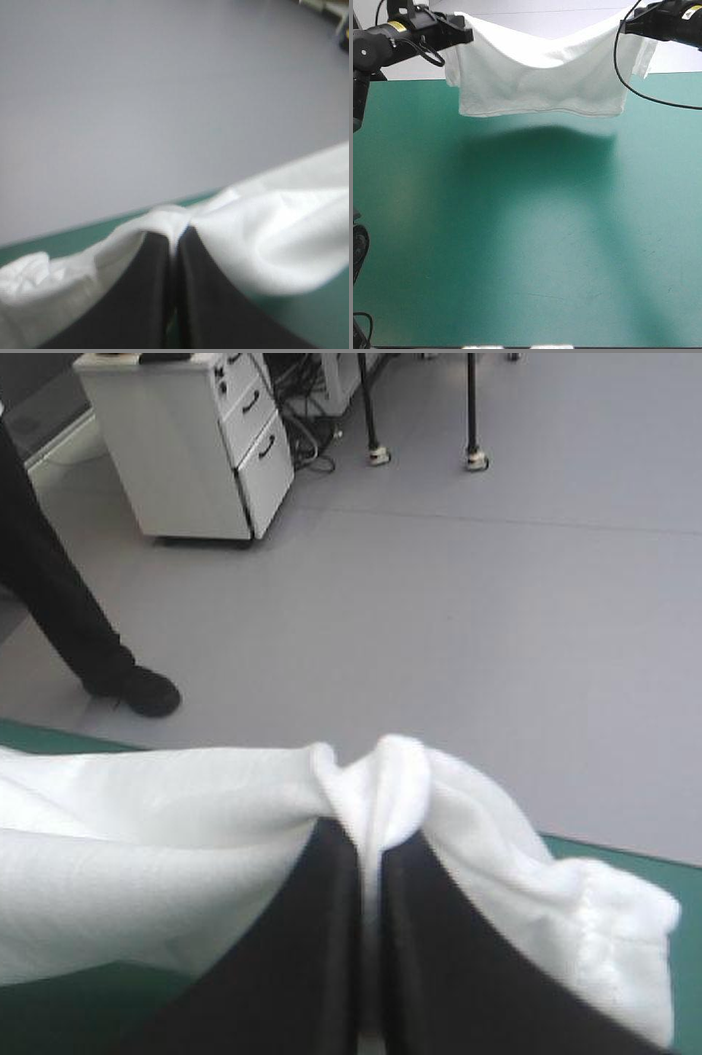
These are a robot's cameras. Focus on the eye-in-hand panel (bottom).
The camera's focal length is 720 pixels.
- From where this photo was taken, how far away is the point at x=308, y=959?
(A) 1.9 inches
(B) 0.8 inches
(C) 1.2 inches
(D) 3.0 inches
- D
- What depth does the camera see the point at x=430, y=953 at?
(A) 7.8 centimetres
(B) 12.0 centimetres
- A
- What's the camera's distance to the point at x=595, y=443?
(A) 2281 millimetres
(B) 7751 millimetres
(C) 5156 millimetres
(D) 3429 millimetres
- A
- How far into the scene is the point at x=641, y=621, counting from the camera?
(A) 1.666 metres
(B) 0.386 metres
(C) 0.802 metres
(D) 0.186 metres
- A
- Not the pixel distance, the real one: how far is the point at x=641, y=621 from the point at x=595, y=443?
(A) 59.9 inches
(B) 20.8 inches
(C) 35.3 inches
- C
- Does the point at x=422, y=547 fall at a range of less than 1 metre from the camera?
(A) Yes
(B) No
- B
